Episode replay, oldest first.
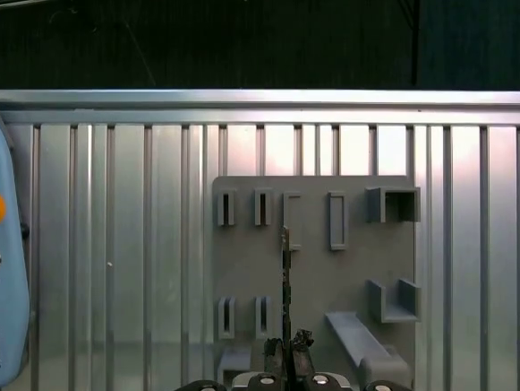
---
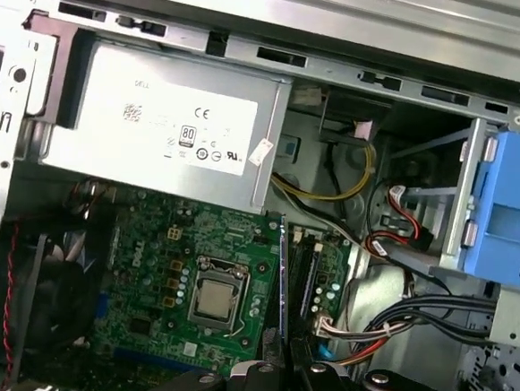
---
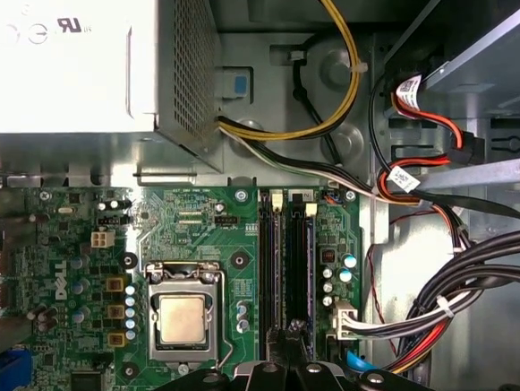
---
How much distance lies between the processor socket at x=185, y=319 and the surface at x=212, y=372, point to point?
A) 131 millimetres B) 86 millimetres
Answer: A) 131 millimetres
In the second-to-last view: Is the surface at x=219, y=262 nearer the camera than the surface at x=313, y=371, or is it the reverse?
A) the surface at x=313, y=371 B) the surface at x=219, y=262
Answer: A) the surface at x=313, y=371
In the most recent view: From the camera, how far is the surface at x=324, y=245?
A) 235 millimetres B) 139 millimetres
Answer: A) 235 millimetres
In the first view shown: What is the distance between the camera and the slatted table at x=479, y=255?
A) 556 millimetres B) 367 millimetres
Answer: B) 367 millimetres
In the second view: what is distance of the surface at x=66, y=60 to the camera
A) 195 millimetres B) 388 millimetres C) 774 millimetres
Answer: A) 195 millimetres
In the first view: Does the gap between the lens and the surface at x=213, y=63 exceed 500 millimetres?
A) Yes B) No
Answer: A) Yes
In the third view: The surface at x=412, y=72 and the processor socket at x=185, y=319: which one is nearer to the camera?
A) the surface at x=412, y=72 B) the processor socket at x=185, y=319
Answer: A) the surface at x=412, y=72
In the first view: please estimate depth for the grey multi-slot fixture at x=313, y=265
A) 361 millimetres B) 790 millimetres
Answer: A) 361 millimetres
